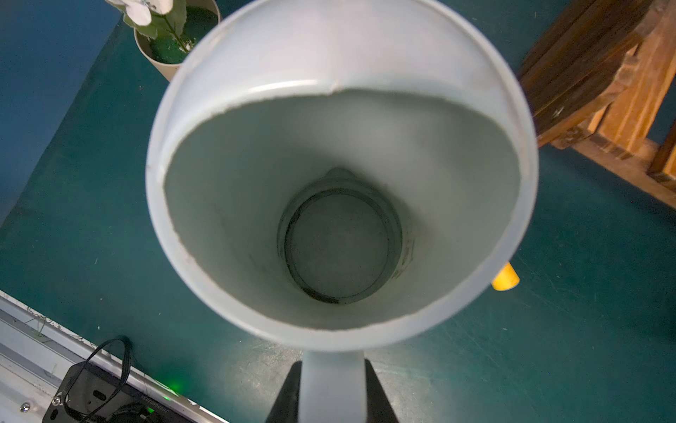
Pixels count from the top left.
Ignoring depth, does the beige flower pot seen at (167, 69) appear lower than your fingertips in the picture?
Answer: No.
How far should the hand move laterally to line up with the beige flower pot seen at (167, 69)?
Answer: Left 6.0 in.
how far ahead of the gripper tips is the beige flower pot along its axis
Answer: 7.5 in.
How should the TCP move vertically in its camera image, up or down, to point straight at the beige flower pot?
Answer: Up.
